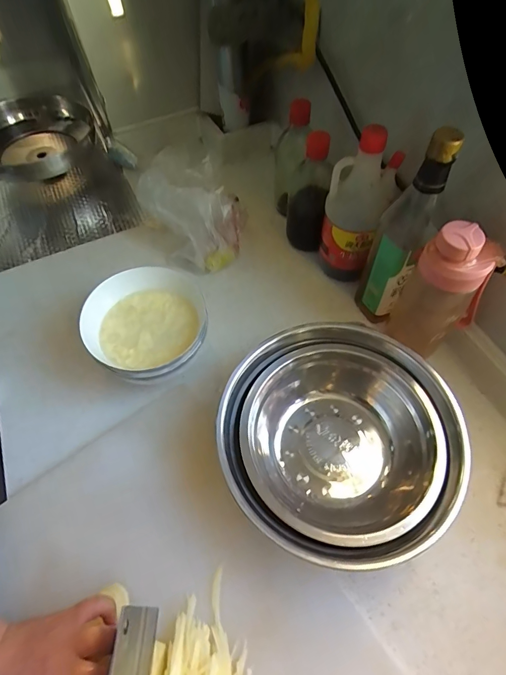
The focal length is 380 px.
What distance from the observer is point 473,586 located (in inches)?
15.32

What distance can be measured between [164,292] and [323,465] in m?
0.300

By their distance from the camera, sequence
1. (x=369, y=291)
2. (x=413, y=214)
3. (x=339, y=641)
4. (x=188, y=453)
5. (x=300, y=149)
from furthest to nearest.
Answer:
(x=300, y=149) → (x=369, y=291) → (x=188, y=453) → (x=413, y=214) → (x=339, y=641)

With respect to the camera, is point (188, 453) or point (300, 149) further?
point (300, 149)

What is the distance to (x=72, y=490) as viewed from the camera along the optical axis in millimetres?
436

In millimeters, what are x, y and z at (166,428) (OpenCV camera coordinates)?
(-108, 114, 473)

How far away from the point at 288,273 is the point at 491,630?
49.1 cm

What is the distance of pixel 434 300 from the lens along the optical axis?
42.8 centimetres

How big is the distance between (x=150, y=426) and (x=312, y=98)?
52.1 centimetres

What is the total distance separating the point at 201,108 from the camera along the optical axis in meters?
0.810

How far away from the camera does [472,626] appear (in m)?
0.371

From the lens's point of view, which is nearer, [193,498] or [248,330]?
[193,498]

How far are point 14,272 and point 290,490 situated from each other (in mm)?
557

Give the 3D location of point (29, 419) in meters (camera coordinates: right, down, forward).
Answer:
(-0.292, 0.108, 0.494)

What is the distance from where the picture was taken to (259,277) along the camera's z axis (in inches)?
23.87

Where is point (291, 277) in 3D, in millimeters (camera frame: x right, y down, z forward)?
(62, -96, 607)

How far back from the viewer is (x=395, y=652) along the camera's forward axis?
36.0cm

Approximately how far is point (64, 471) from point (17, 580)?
0.359 ft

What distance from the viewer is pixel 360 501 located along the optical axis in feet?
1.390

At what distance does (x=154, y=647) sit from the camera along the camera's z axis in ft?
1.133

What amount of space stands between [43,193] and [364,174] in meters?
0.675

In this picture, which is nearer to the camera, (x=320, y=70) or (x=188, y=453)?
(x=188, y=453)

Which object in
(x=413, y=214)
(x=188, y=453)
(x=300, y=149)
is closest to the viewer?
(x=413, y=214)
